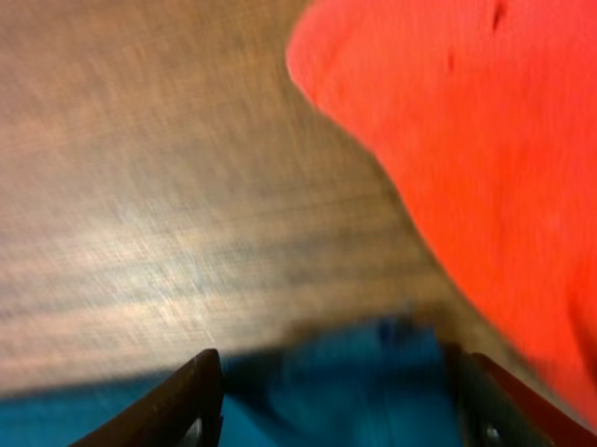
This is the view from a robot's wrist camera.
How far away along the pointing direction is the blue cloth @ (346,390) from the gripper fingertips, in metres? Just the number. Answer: 0.007
